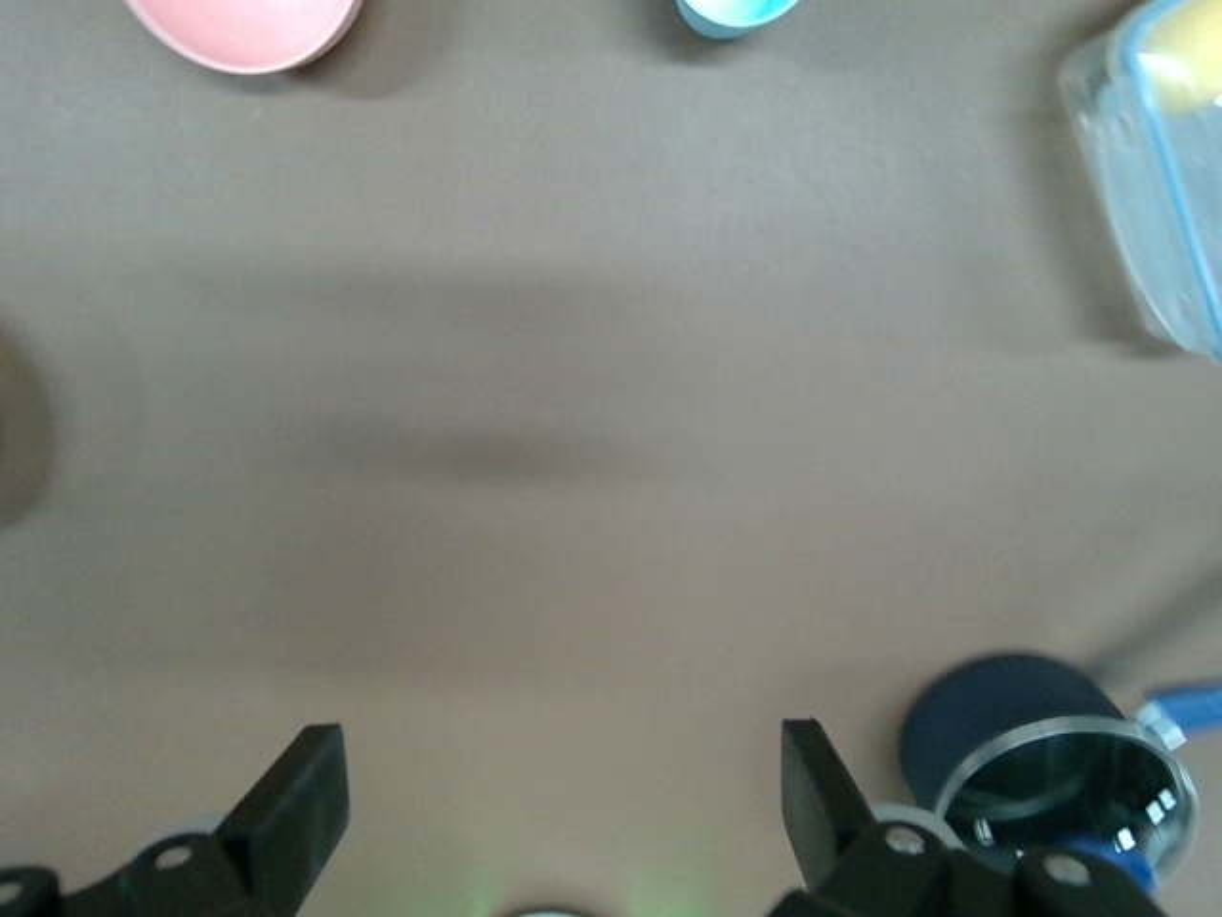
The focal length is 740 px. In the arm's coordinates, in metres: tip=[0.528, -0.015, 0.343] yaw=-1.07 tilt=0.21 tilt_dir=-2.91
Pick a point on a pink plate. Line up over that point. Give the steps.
Pink plate: at (235, 37)
Spot straight below the gripper: (622, 391)
Offset right in the picture ≈ -0.218 m
Offset up in the picture ≈ 0.208 m
Picture right, in the arm's axes = (cos(yaw), sin(yaw)) = (cos(-1.07), sin(-1.07)) = (0.480, -0.877)
Picture up, in the arm's axes = (-sin(yaw), cos(yaw)) = (0.877, 0.480)
Move = offset right * picture right + offset up * picture up = -0.218 * (0.480, -0.877) + 0.208 * (0.877, 0.480) = (0.078, 0.291) m
Target = tip + move = (0.528, -0.015) + (0.078, 0.291) = (0.606, 0.276) m
Length of the move = sqrt(0.078^2 + 0.291^2) = 0.301 m
Already lined up (within 0.02 m)? 0.301 >= 0.02, so no
